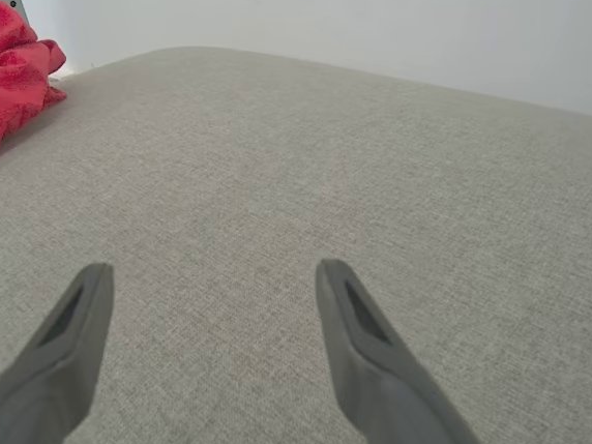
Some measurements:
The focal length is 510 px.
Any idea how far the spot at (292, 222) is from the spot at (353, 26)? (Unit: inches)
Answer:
Around 18.4 inches.
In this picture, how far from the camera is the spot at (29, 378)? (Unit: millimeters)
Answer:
It's roughly 74 millimeters from the lens.
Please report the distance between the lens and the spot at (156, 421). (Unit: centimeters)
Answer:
15.8 centimeters, roughly.
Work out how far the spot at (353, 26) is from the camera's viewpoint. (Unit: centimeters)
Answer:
63.5 centimeters from the camera.
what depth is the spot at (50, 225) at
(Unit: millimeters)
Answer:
252 millimeters, roughly.
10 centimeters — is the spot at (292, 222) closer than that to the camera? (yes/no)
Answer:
no
